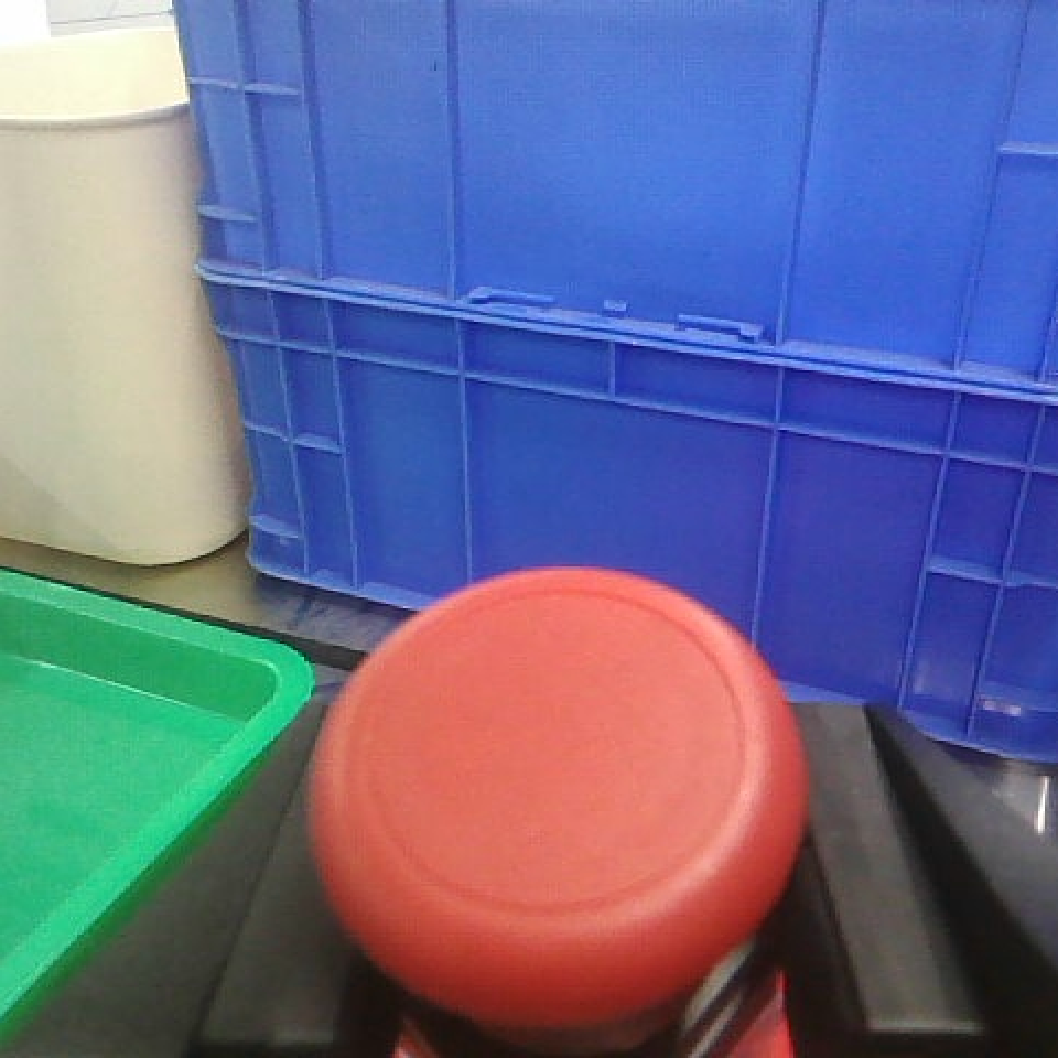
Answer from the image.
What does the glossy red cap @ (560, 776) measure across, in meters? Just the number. 0.039
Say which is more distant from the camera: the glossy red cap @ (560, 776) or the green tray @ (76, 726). green tray
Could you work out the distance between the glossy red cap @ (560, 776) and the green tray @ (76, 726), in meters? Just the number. 0.450
